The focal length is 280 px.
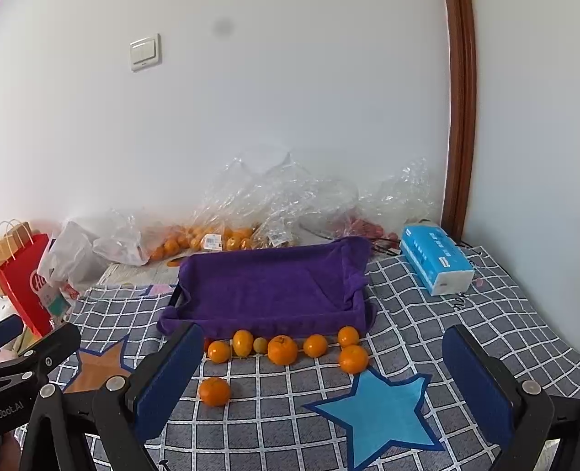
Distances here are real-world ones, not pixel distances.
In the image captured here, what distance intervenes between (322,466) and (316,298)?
0.944 feet

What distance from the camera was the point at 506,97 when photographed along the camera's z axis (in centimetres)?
42.4

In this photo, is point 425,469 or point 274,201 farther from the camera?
point 274,201

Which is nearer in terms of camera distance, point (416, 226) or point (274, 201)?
point (416, 226)

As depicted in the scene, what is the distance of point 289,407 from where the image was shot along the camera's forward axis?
300mm

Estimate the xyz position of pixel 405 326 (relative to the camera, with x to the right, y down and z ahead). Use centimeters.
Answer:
(17.4, 14.1, 38.9)

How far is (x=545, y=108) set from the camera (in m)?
0.318

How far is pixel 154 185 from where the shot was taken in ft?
2.267

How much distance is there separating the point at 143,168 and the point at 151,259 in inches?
9.56

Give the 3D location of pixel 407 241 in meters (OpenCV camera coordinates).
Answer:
(0.234, 0.012, 0.525)

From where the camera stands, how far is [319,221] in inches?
23.69

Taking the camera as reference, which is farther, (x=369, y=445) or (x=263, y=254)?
(x=263, y=254)

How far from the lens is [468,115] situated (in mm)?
563

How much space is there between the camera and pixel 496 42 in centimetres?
39.4

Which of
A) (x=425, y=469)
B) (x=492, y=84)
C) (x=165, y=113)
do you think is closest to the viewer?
(x=425, y=469)

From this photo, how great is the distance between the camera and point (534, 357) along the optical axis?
27.4 cm

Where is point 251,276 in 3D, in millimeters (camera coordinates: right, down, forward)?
(-78, 81, 558)

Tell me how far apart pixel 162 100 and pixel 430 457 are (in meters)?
0.845

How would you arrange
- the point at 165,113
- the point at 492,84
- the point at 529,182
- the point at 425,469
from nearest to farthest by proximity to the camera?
the point at 425,469 < the point at 529,182 < the point at 492,84 < the point at 165,113

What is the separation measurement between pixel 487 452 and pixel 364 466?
0.149 meters

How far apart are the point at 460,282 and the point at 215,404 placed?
1.430 feet

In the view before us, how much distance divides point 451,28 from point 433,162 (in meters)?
0.392

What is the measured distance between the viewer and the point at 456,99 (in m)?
0.566
